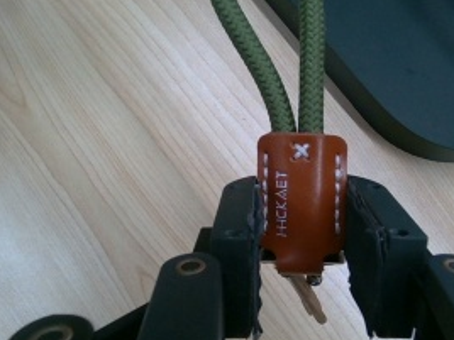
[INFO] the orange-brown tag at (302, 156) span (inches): 1.4
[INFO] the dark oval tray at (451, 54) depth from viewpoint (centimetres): 27.3
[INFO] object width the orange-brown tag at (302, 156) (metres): 0.021
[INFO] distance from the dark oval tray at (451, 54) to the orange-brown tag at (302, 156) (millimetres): 238
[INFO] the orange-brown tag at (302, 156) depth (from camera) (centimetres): 9.3
